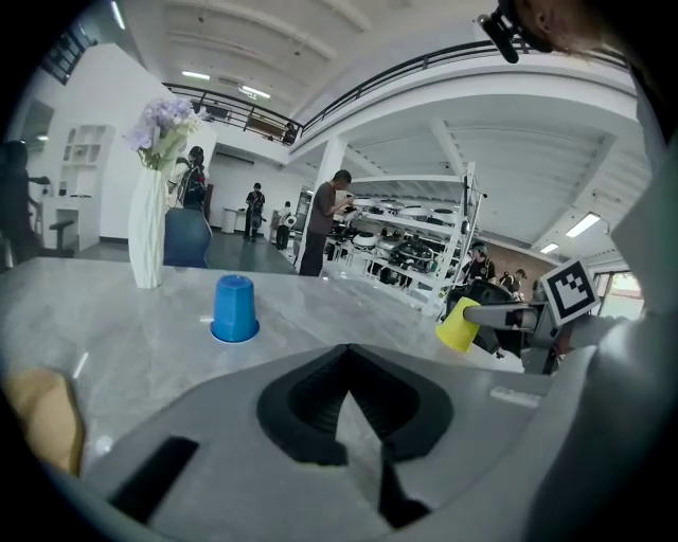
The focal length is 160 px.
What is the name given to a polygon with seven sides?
A heptagon
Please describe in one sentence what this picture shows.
A wide-angle view from a gripper shows a pale tabletop with a blue cup, a white vase of flowers and a yellow cup held by another gripper, with several people and shelving in a large hall behind.
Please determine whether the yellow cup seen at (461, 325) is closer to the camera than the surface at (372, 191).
Yes.
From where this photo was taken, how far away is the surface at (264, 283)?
~39 cm.
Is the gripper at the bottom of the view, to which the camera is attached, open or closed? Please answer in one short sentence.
The gripper appears to be closed, as its fingertips meet.
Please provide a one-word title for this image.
Workshop
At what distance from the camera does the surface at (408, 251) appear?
~136 cm.
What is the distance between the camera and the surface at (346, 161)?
~321 cm.
